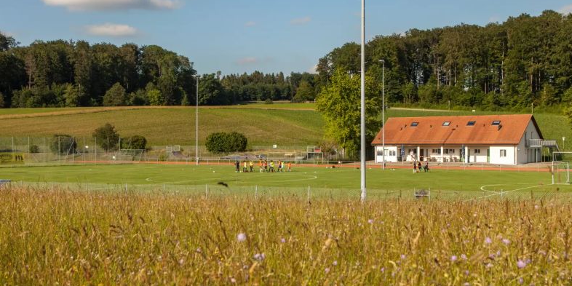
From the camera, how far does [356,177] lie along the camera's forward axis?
143ft

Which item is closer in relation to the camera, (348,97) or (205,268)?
(205,268)

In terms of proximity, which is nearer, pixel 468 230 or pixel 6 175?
pixel 468 230

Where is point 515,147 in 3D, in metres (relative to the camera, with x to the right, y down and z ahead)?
(29.15, 0.55, 70.82)

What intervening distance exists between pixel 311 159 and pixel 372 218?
66.9m

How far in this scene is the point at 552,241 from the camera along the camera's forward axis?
499 cm

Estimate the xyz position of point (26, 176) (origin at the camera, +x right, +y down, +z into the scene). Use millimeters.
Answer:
(-20605, 2659, 43903)

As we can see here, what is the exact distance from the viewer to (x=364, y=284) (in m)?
4.22

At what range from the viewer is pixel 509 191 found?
2948 centimetres

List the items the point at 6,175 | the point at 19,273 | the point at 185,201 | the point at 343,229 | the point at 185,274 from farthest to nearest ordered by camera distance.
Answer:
1. the point at 6,175
2. the point at 185,201
3. the point at 343,229
4. the point at 19,273
5. the point at 185,274

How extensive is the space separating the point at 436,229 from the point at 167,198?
5.97m

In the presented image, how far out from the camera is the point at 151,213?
7.75 meters

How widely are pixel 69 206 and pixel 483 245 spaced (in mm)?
6441

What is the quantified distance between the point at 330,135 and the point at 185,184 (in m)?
43.9

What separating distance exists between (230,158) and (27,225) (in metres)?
69.1

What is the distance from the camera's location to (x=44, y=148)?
229 feet

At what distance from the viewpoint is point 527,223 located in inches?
220

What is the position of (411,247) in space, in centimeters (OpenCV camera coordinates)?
(109, 91, 483)

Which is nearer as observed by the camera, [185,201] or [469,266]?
[469,266]

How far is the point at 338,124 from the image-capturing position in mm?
76748

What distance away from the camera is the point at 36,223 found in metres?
6.93

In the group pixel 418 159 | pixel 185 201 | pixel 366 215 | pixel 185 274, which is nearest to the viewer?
pixel 185 274

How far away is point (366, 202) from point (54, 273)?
5.60m
